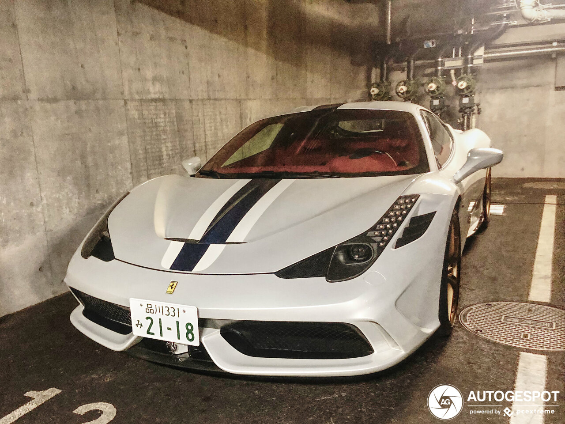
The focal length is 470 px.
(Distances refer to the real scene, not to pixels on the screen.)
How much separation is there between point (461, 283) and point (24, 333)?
269 cm

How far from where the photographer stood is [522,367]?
6.77ft

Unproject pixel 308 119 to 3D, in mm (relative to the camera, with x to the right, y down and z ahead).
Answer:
(169, -594, 3039)

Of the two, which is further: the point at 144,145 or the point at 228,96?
the point at 228,96

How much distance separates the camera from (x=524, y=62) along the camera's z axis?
293 inches

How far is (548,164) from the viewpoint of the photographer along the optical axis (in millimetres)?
7496

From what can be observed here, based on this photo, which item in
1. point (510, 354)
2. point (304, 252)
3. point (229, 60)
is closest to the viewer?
point (304, 252)

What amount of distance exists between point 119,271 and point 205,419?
690 mm

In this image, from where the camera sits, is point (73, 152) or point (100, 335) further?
point (73, 152)

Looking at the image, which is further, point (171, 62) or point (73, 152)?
point (171, 62)

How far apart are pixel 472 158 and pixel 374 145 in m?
0.53

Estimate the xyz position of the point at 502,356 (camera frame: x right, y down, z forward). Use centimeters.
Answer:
(101, 66, 217)

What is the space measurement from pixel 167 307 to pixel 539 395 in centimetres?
148

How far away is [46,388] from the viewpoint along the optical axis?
2.09 metres

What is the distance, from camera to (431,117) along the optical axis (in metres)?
3.27

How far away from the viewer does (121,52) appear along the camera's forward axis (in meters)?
3.83

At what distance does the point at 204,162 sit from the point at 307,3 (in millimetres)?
3665

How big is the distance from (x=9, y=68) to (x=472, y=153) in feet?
9.25

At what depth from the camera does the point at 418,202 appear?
6.63 ft

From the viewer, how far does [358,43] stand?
8766mm

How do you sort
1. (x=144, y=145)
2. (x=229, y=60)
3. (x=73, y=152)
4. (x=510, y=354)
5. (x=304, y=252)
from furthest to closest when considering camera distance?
(x=229, y=60), (x=144, y=145), (x=73, y=152), (x=510, y=354), (x=304, y=252)

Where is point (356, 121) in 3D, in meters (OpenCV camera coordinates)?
(0.45, -0.55, 2.89)

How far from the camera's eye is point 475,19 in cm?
765
